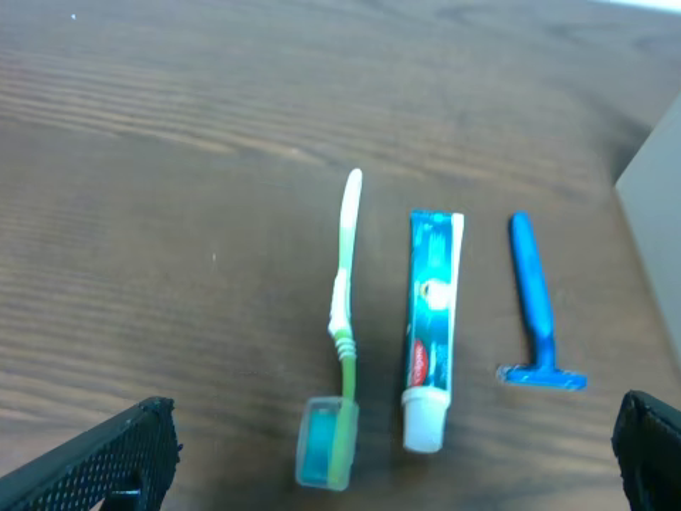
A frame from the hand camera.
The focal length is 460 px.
Q: The blue razor vs the toothpaste tube, which is nearer the lens?
A: It looks like the blue razor is nearer.
Q: Measured side to side, is the toothpaste tube larger than 2 in? True or false?
A: False.
Q: Work out how far the green toothbrush is from the camera's viewpoint.
A: I'd say 7.7 in.
